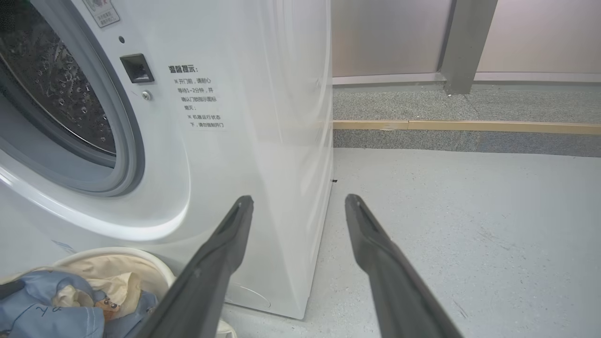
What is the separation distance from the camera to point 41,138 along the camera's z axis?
35.7 centimetres

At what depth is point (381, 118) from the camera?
0.85 meters

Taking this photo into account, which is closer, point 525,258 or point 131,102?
point 131,102

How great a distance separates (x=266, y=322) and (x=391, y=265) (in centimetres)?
48.7

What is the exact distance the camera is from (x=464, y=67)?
877mm

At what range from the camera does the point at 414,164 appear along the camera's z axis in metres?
0.80

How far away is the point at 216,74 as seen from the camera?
0.16m

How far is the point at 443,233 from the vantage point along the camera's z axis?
58.0 centimetres

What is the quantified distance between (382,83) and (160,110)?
1011 mm

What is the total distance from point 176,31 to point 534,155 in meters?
1.09

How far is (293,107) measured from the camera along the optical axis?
0.28 m

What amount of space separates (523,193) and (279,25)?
0.83m

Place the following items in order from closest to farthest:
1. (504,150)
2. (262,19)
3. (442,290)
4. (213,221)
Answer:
1. (262,19)
2. (213,221)
3. (442,290)
4. (504,150)

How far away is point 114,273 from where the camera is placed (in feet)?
1.35

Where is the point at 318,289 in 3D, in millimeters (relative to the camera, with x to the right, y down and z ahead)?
(44, 267, 502)

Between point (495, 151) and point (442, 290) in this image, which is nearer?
point (442, 290)

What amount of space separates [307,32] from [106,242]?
49.1 cm

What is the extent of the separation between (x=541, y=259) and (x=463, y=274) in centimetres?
19.1

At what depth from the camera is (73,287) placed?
0.28 metres

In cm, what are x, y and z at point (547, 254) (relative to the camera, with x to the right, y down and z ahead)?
(57.8, 20.0, 50.1)

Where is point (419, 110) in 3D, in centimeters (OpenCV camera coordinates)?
(46.0, -21.9, 86.7)

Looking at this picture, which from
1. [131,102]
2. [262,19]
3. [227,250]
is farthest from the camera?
[131,102]

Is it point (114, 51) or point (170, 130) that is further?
point (170, 130)
